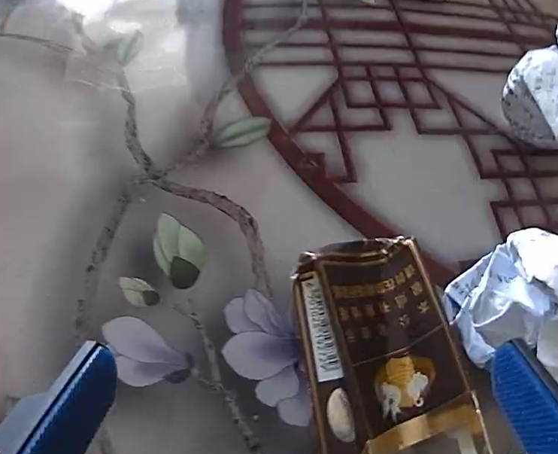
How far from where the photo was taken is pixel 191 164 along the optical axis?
0.204 meters

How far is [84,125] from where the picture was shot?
212mm

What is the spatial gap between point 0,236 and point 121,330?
7.5cm

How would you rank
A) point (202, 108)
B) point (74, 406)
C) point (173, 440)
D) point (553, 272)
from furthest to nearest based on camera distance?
point (202, 108) → point (173, 440) → point (553, 272) → point (74, 406)

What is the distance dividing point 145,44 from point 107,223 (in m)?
0.117

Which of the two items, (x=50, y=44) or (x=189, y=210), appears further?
(x=50, y=44)

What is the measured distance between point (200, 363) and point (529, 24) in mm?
320

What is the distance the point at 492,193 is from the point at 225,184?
12.6cm

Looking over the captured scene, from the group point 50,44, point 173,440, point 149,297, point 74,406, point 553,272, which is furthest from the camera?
point 50,44

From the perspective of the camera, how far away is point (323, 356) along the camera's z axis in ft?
0.481

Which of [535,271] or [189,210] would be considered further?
[189,210]

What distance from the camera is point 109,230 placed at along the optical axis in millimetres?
185

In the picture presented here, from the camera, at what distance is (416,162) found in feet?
0.695

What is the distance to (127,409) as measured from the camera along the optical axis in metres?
0.151

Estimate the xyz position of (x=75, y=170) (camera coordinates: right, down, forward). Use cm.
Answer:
(-9.4, -2.5, 19.9)

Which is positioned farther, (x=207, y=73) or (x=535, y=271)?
(x=207, y=73)

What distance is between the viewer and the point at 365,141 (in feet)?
0.708

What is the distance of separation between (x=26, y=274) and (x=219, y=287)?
0.271ft

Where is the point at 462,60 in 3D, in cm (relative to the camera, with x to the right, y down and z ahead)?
(11.1, -10.2, 25.4)

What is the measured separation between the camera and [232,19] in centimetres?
25.8

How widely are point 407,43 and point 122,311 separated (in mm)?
217

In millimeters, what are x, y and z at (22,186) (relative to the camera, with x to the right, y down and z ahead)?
(-120, -18, 193)

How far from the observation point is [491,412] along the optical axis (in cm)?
15.6
